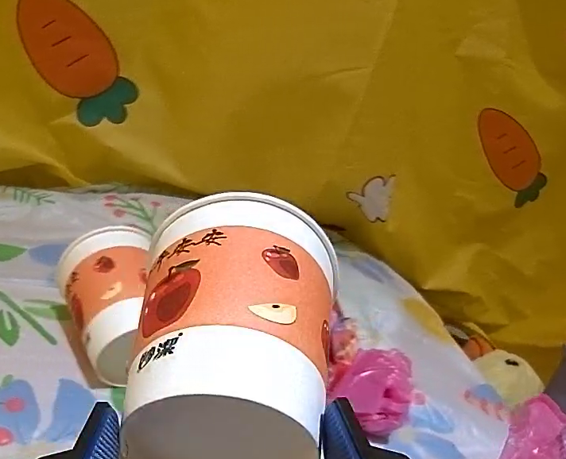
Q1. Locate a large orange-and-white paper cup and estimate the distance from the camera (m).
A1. column 228, row 345, 0.11 metres

